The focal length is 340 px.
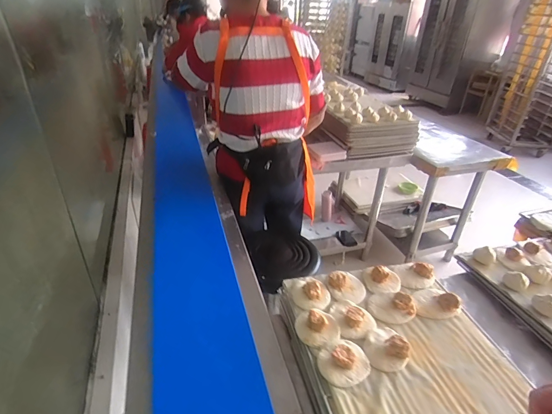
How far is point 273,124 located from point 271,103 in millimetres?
73

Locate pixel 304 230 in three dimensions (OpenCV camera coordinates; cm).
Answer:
(18.4, 15.6, 222.2)

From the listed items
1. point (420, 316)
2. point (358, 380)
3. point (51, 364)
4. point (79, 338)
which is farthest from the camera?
point (79, 338)

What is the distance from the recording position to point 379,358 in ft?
2.20

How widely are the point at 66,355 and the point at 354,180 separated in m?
2.17

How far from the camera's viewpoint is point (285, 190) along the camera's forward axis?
1338 millimetres

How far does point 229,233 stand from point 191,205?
0.22 metres

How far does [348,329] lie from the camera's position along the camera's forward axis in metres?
0.73

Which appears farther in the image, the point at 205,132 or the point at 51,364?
the point at 205,132

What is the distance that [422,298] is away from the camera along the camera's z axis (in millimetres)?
817

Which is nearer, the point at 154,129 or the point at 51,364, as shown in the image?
the point at 51,364

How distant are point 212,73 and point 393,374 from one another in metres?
0.98

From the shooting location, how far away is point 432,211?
2334mm

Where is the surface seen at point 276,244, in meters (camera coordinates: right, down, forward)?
(0.003, 0.142, 1.295)

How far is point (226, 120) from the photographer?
3.749ft

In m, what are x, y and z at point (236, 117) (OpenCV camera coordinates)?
(-0.131, -0.294, 1.123)

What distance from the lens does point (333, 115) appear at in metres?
1.76

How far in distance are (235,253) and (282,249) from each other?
1.122ft

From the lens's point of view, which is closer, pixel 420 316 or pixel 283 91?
pixel 420 316

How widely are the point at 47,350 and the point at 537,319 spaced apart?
1.37 m

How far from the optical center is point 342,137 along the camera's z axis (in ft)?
5.67

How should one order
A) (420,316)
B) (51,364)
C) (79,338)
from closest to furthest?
(420,316)
(51,364)
(79,338)

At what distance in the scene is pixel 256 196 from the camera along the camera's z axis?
50.88 inches
